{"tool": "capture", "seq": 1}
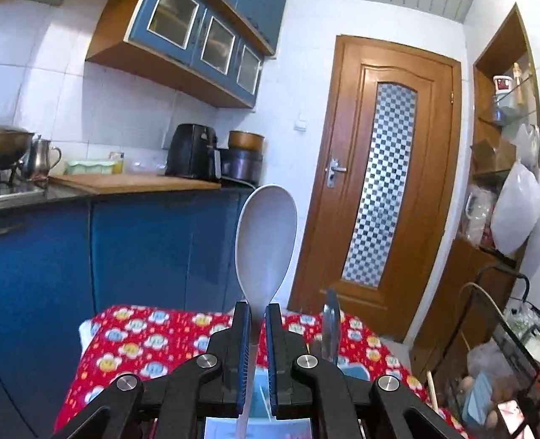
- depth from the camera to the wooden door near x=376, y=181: 1.470 m.
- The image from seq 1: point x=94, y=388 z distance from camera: 0.231 m.
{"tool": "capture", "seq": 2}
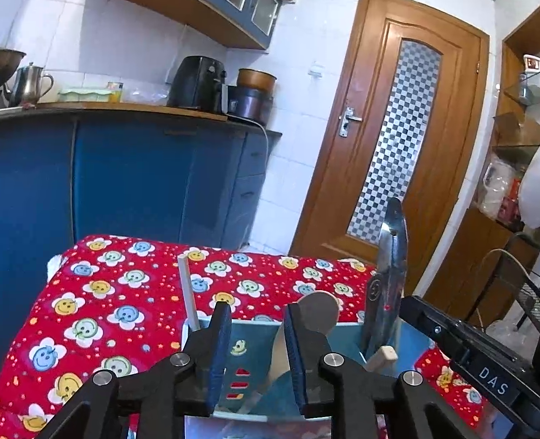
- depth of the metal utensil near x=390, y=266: 0.156 m.
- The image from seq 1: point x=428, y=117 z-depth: 1.302 m.
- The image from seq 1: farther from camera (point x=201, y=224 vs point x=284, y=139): Point x=284, y=139.
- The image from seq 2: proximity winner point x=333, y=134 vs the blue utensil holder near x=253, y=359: The blue utensil holder near x=253, y=359.
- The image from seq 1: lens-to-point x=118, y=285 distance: 0.688 m.
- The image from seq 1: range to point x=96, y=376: 0.254 m.
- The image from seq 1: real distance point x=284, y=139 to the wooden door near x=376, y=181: 0.636 m.
